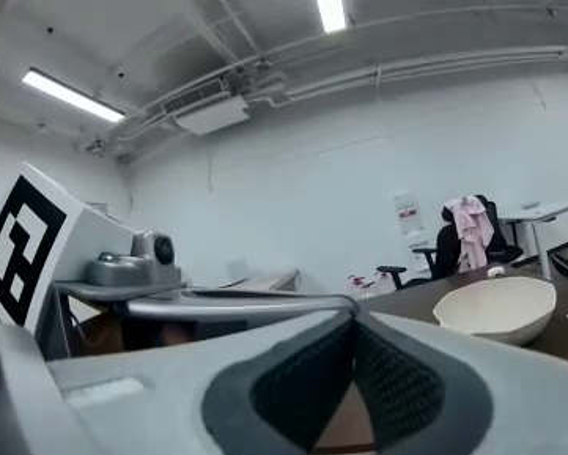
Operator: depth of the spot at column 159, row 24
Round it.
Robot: 2.2 m.
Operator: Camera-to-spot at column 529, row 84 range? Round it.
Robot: 2.0 m.
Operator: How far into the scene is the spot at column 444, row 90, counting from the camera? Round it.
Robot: 2.6 m.
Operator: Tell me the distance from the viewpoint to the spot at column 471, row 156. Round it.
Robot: 2.4 m.
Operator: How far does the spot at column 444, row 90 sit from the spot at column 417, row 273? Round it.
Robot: 2.6 m.
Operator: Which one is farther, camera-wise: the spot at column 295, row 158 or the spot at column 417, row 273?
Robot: The spot at column 295, row 158.
